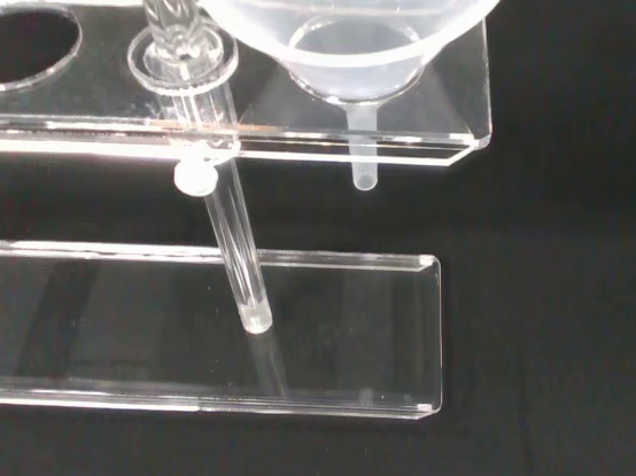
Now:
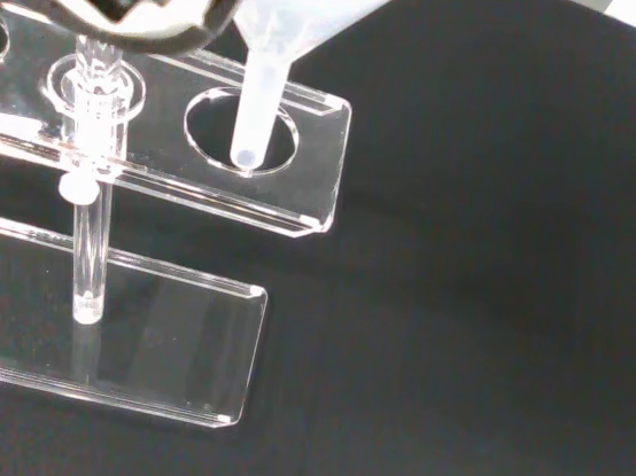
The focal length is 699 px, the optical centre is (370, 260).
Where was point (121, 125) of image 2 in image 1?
[220, 87]
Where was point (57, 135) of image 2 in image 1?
[157, 115]
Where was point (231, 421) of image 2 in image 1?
[433, 409]
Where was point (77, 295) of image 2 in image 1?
[241, 304]
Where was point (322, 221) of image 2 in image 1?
[477, 135]
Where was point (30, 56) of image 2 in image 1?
[104, 41]
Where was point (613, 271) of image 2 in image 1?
out of view
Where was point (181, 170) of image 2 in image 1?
[298, 118]
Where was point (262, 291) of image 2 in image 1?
[433, 260]
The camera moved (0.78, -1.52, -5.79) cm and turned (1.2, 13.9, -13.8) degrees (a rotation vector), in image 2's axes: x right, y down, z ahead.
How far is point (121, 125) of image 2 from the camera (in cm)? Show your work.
Same point in image 1: (220, 87)
Lens distortion: small
Without the rotation = (220, 87) rotated by (-1.2, -13.9, 13.8) degrees = (82, 35)
Parallax in y = 35 − 125 = -90 px
Pixels from centre = 35 − 260 = -225 px
Depth = (focal length × move down − pixels from centre × move ahead) ÷ parallax = (699 × (-1.52) − (-225) × (-5.79)) ÷ (-90) = (-1062.48 − 1302.75) ÷ (-90) = -2365.23 ÷ (-90) = 26.3 cm
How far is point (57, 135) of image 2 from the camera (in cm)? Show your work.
Same point in image 1: (157, 115)
Lens distortion: small
Without the rotation = (157, 115) rotated by (-1.2, -13.9, 13.8) degrees = (2, 43)
Parallax in y = 43 − 135 = -92 px
Pixels from centre = 43 − 260 = -217 px
Depth = (focal length × move down − pixels from centre × move ahead) ÷ parallax = (699 × (-1.52) − (-217) × (-5.79)) ÷ (-92) = (-1062.48 − 1256.43) ÷ (-92) = -2318.91 ÷ (-92) = 25.2 cm
